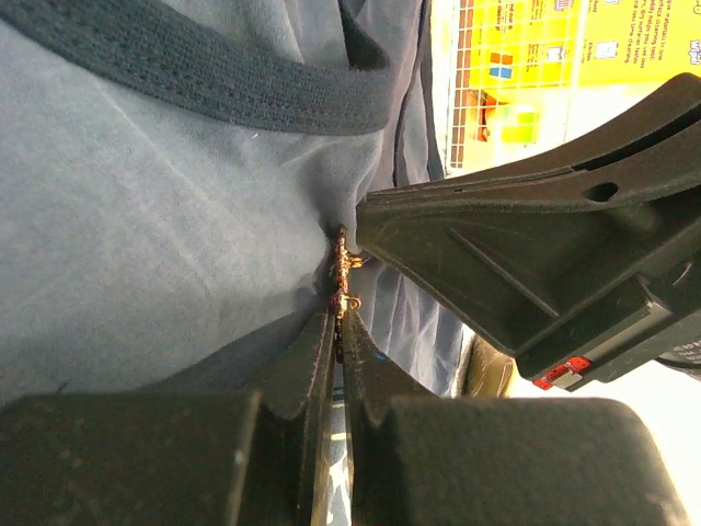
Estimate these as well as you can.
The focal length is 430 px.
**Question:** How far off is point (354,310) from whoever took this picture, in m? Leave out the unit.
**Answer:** 0.14

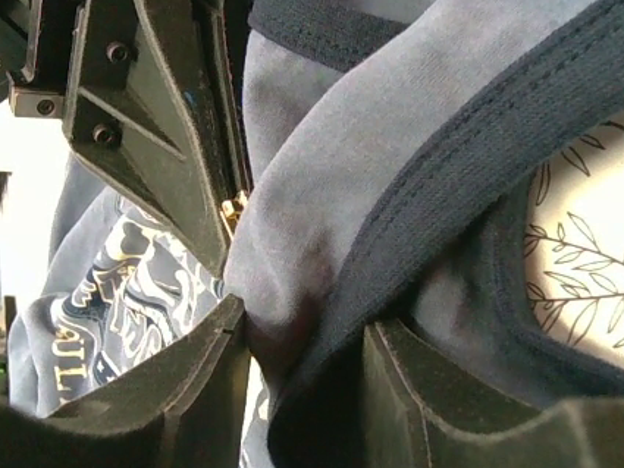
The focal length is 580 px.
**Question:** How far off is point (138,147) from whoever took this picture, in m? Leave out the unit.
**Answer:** 0.19

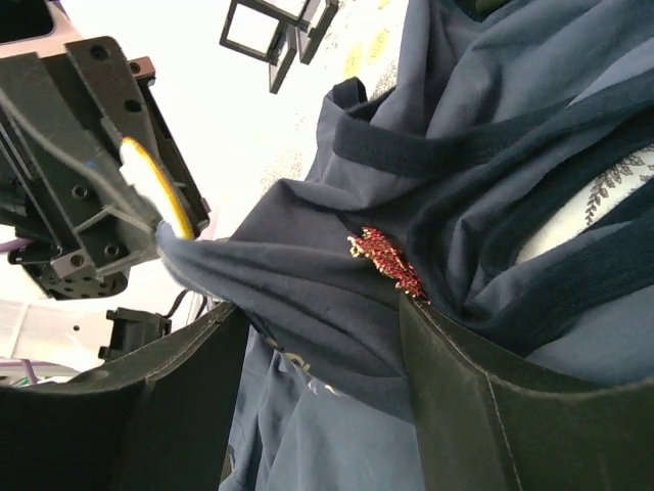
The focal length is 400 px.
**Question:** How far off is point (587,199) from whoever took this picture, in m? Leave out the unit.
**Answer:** 0.14

